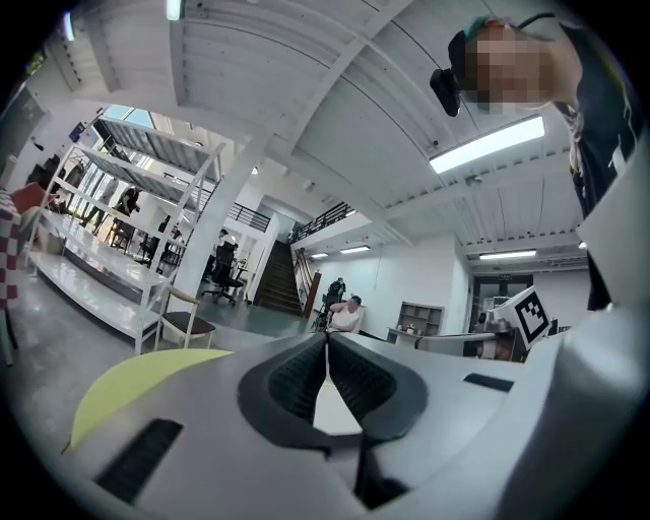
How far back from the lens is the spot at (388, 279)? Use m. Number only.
3.61

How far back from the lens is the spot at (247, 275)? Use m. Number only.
3.65

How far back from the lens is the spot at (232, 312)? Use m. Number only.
2.15

